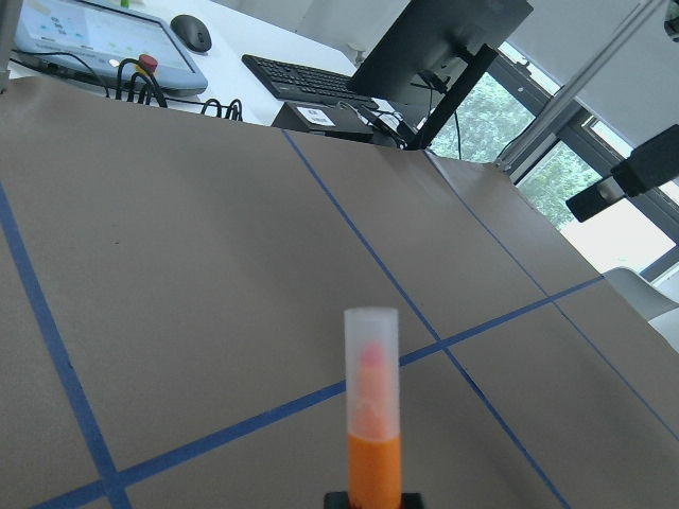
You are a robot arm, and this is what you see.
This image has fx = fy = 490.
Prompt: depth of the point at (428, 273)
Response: 69.3 cm

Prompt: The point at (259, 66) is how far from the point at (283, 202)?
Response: 62.7 cm

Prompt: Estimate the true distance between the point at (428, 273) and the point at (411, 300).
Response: 9.0 cm

